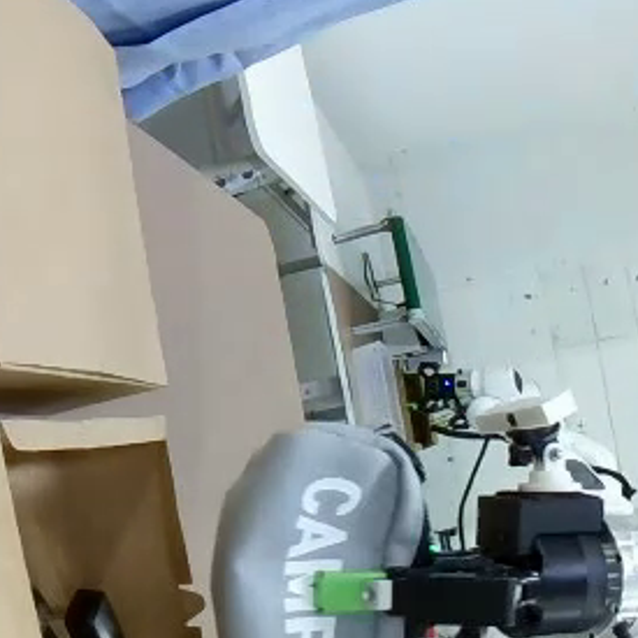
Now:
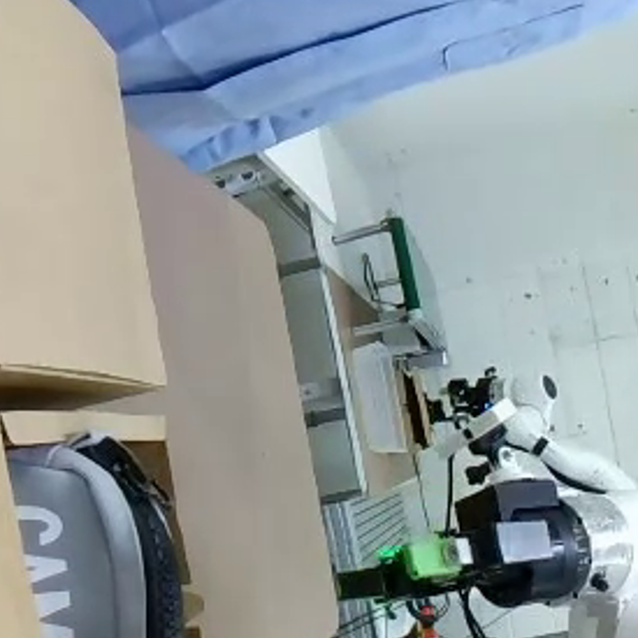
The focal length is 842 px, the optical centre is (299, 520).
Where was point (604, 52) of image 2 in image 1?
[605, 51]
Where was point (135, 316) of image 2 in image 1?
[136, 316]
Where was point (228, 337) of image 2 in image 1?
[228, 337]
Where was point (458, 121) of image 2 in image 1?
[458, 120]
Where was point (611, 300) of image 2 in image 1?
[611, 299]
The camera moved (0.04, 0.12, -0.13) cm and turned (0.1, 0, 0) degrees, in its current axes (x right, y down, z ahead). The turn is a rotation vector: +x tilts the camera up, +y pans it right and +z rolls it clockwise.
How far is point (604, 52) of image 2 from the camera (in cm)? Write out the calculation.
Match in image 1: (605, 51)
Lens distortion: too large to triangulate
Estimated depth ≈ 270.8 cm
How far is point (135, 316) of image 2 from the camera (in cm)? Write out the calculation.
Match in image 1: (136, 316)
Lens distortion: too large to triangulate
Estimated depth ≈ 48.8 cm
